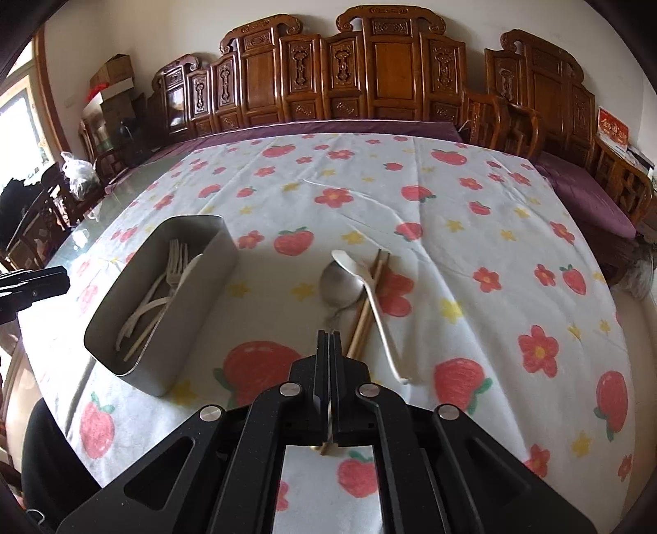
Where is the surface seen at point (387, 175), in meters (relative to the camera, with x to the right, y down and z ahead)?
(0.101, -0.173, 0.397)

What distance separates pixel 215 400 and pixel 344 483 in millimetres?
126

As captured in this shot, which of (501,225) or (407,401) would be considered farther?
(501,225)

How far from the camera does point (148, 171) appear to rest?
69.3 centimetres

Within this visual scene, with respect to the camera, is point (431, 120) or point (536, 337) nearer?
point (536, 337)

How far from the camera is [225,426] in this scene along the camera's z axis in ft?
0.217

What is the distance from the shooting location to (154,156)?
1272 millimetres

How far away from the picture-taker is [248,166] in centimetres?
49.5

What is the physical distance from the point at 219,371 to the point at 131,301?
0.165 metres

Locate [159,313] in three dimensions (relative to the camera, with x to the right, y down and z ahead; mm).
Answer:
(-197, 42, 248)

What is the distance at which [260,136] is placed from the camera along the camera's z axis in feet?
3.331

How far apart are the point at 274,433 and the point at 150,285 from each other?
313mm

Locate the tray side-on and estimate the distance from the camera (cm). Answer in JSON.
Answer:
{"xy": [193, 312], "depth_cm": 22.2}

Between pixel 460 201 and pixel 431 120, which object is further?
pixel 431 120

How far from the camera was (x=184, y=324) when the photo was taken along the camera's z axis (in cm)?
21.1

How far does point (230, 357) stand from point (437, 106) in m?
1.256

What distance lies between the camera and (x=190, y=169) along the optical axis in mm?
570

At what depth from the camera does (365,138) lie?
1.747 ft
